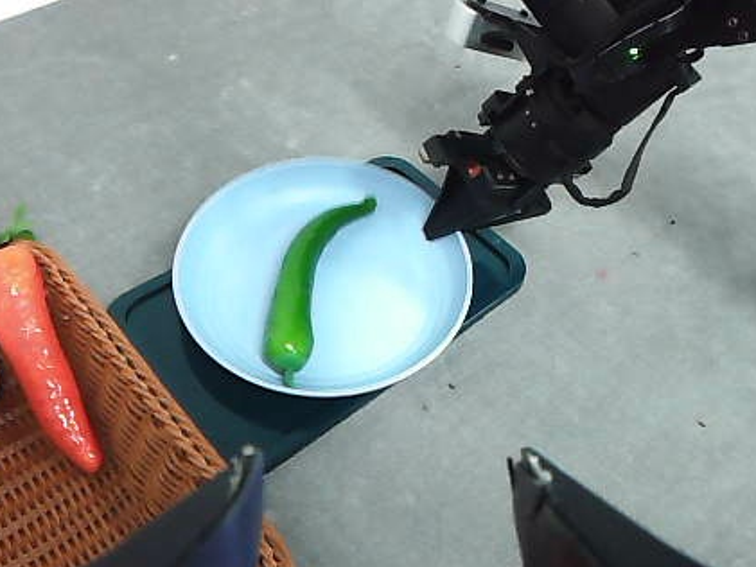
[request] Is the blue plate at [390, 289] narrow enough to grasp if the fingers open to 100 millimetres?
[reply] No
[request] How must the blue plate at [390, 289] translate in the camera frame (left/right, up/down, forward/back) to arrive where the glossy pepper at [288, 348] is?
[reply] 64 millimetres to the left, 39 millimetres down, 67 millimetres back
